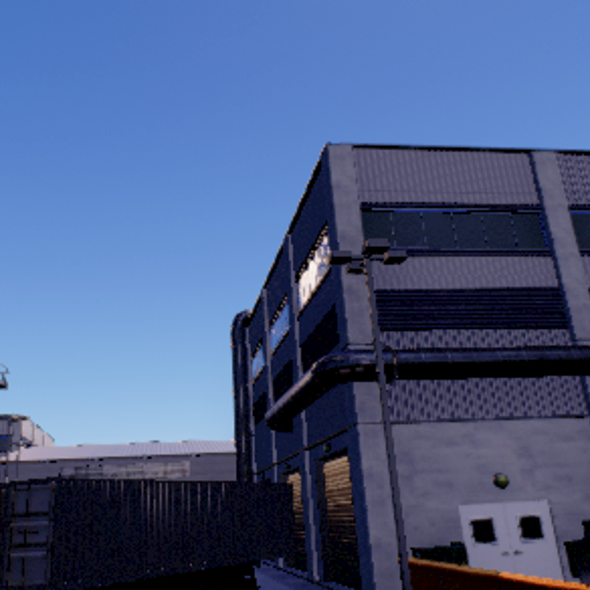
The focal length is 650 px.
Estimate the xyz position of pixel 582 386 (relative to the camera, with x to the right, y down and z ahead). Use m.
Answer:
(9.57, 3.03, 22.48)

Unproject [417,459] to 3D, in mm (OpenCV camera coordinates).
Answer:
(3735, 5066, 20596)

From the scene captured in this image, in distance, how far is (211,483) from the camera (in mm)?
19903

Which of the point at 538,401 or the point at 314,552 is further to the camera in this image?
the point at 314,552

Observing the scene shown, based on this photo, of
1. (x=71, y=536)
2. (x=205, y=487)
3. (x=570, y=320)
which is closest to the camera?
(x=71, y=536)

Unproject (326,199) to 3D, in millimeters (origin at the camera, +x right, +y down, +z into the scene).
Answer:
(1096, -3544, 23609)

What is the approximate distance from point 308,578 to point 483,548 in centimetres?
948

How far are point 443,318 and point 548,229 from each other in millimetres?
5574

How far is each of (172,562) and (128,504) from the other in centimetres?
235

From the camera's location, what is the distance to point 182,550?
18142mm

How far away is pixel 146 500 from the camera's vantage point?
56.7ft

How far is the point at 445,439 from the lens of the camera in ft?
68.9

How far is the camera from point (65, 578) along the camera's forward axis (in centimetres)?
1454

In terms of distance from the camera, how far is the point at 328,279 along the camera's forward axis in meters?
24.3

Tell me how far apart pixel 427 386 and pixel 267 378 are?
16.4 m

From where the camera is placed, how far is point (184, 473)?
64065mm

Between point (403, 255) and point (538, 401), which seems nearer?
point (403, 255)

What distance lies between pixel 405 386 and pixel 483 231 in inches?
267

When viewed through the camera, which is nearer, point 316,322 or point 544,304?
point 544,304

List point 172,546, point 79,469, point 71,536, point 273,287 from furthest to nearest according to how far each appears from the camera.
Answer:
point 79,469
point 273,287
point 172,546
point 71,536

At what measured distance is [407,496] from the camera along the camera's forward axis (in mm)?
20178

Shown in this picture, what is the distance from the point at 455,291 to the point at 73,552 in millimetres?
14559

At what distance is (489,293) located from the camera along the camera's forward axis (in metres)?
23.0
